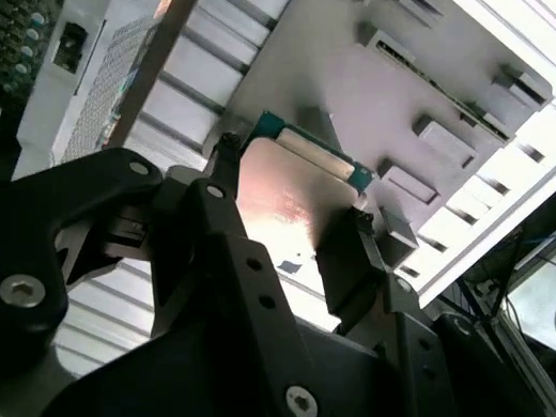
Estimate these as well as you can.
Of point column 137, row 262 and point column 31, row 273, the more remote from the camera is point column 137, row 262.
From where the picture was taken, point column 367, row 49 is about 0.334 m away.
The distance of point column 183, row 176 from point column 468, row 237 is about 0.385 m.
